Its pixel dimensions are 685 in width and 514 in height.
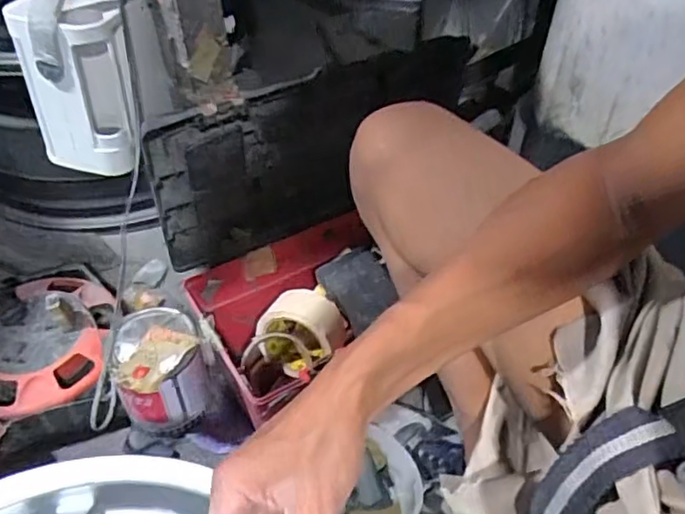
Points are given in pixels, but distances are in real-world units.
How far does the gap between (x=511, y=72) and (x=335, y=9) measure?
0.374 metres

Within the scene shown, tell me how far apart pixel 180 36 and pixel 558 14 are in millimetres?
381

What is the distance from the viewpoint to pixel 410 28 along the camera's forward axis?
1223mm

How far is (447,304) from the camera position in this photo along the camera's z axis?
372mm

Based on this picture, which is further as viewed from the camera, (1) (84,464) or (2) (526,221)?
(1) (84,464)

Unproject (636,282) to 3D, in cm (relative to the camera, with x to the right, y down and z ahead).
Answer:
(21.3, 1.9, 43.0)

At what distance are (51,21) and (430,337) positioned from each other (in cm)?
40.9

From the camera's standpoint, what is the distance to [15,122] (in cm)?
81.9

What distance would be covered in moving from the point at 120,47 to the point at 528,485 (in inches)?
20.31

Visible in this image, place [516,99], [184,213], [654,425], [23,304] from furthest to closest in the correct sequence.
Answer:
[516,99] → [23,304] → [184,213] → [654,425]

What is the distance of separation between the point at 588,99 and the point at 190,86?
407 millimetres

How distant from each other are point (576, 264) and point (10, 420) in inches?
23.67

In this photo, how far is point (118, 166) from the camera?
1.958 feet

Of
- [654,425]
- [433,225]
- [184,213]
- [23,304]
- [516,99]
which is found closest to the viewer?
[654,425]

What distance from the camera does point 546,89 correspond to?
0.659 metres

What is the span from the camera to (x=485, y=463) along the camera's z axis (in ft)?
1.744

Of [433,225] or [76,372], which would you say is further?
[76,372]

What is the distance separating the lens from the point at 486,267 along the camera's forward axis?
380mm

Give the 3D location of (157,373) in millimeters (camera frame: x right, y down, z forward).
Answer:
(-196, 123, 629)

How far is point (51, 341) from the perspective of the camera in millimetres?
701

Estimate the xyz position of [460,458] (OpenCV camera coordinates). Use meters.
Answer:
(0.125, 0.214, 0.629)

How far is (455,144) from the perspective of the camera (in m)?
0.481

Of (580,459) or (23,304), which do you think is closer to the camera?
(580,459)
